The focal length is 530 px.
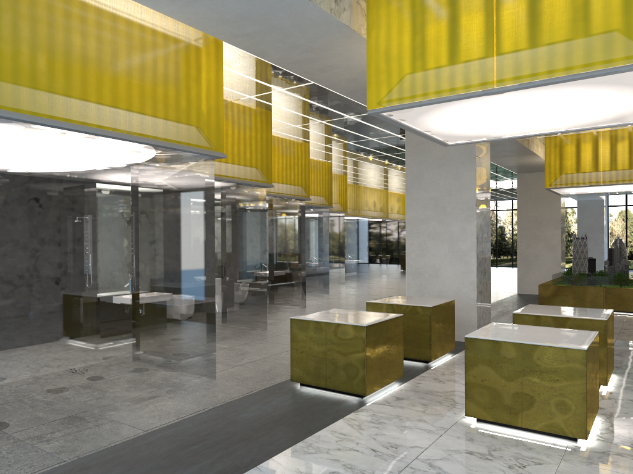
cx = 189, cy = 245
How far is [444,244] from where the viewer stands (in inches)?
501

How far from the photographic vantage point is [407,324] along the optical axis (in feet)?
33.9

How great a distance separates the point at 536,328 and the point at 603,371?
79.9 inches

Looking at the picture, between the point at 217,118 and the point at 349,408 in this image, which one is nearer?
the point at 349,408

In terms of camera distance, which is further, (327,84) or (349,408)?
(327,84)

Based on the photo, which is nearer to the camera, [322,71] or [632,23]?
[632,23]

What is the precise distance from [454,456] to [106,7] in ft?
23.2

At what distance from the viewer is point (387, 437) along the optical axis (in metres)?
6.44

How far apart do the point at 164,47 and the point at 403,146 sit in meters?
14.3

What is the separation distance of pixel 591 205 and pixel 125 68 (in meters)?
44.9

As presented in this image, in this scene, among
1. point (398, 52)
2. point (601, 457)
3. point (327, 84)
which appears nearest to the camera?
point (601, 457)

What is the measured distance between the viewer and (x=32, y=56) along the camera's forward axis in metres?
6.38

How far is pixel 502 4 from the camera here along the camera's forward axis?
19.9 ft

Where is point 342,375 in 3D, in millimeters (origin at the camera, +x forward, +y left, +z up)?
(8055, -2351, -1996)

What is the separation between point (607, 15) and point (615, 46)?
0.34m

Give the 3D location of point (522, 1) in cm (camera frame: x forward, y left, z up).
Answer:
(592, -376, 274)

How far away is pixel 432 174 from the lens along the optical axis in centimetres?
1290

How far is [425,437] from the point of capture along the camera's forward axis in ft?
21.1

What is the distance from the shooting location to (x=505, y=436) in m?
6.44

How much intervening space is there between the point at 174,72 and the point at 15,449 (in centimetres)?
578

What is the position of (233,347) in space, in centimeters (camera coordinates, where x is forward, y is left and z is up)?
(1196, -103, -232)

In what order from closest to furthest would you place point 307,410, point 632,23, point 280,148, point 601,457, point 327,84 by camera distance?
1. point 632,23
2. point 601,457
3. point 307,410
4. point 327,84
5. point 280,148

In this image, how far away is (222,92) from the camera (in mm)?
9136
